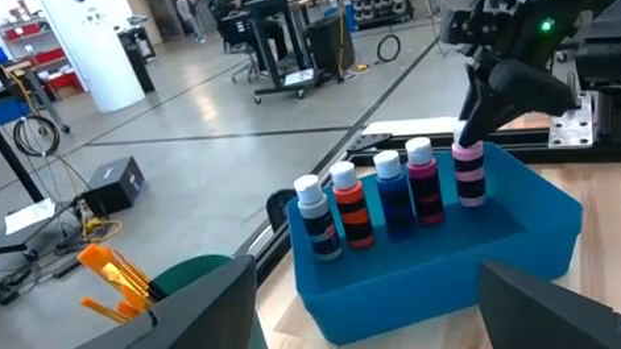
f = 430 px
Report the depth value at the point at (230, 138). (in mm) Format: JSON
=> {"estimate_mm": 3738}
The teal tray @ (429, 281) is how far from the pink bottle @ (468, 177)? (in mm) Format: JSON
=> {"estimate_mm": 167}
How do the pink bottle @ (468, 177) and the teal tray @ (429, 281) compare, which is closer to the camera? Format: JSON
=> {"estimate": "teal tray"}
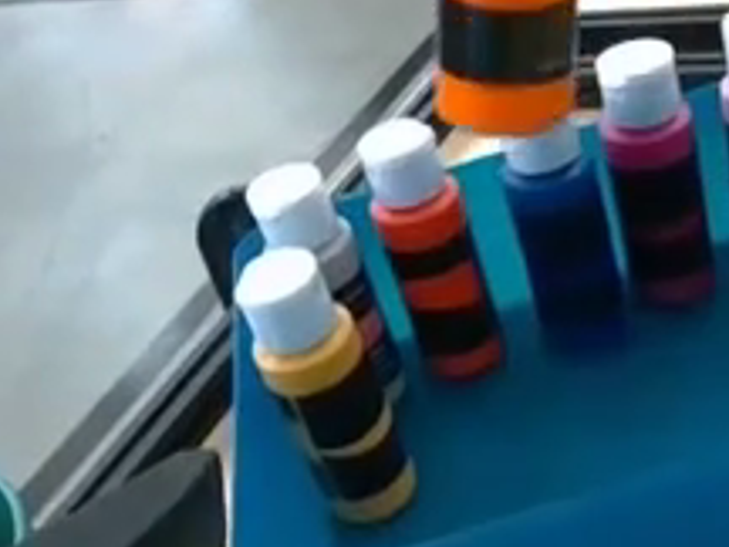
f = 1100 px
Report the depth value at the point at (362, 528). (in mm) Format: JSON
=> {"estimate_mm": 380}
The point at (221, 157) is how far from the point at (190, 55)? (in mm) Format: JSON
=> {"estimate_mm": 667}
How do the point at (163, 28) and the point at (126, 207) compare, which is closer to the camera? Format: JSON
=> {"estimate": "point at (126, 207)"}
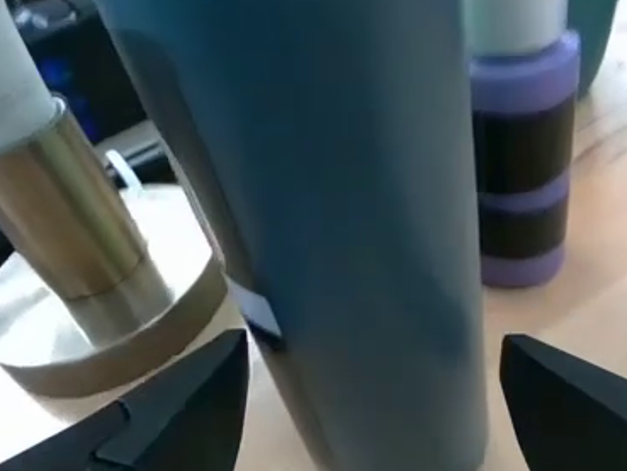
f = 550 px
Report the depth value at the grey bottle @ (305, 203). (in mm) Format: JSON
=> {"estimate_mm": 78}
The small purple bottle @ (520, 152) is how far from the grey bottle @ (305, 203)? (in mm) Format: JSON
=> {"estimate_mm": 91}
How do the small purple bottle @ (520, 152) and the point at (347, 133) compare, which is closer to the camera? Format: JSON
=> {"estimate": "point at (347, 133)"}
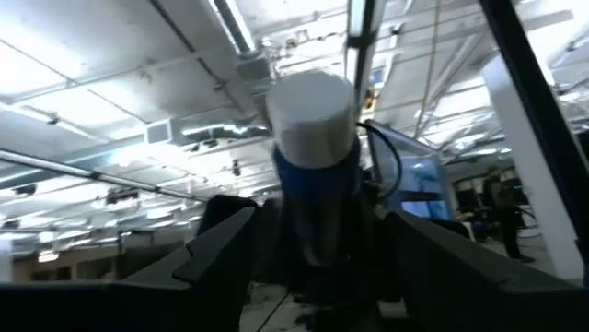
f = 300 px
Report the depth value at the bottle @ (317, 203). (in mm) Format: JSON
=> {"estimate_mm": 115}
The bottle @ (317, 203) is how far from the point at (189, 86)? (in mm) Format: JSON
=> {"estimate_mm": 3381}
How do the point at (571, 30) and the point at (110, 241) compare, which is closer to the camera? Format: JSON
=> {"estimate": "point at (571, 30)"}
